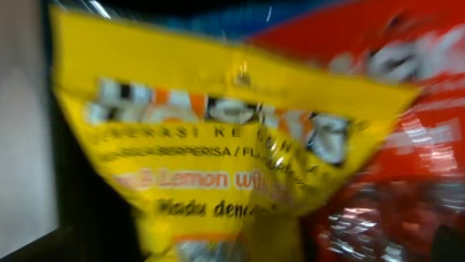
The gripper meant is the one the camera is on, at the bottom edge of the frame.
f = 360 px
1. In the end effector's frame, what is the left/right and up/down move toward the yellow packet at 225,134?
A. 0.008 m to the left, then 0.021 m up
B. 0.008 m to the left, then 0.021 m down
A
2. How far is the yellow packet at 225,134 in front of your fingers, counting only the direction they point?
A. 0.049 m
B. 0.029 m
B
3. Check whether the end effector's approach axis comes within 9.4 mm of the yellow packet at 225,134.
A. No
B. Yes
A
